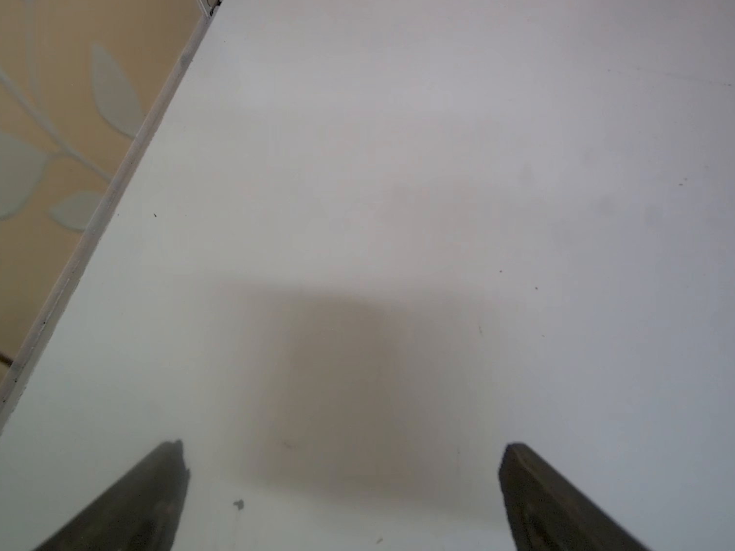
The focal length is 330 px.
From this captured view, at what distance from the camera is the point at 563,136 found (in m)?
0.213

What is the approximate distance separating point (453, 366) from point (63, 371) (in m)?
0.227

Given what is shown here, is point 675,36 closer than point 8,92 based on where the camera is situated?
No

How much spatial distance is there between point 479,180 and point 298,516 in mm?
197

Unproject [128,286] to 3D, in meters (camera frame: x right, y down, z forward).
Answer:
(-0.154, 0.007, 0.198)

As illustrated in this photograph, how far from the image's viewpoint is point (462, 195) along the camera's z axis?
7.96 inches

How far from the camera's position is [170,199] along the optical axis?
222 mm

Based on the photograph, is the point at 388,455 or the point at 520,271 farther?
the point at 520,271

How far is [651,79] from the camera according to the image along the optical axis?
22.4 cm

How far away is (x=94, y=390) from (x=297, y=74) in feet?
0.826

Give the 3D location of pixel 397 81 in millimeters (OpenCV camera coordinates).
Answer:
(21, -135, 245)

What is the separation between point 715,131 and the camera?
20.4 centimetres

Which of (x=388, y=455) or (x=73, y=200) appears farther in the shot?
(x=73, y=200)

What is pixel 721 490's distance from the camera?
0.140 metres

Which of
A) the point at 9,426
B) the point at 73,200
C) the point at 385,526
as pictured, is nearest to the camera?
the point at 385,526

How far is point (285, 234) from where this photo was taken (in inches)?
8.02

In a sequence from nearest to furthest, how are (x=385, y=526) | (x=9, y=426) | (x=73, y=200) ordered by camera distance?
(x=385, y=526)
(x=9, y=426)
(x=73, y=200)

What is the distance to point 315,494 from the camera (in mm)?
153

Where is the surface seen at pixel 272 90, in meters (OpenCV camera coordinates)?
(-0.076, -0.138, 0.254)

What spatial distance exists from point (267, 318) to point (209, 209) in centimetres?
8.8

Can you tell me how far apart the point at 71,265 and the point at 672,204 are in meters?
0.390

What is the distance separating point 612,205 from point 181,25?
40.6cm

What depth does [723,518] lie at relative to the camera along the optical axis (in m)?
0.137
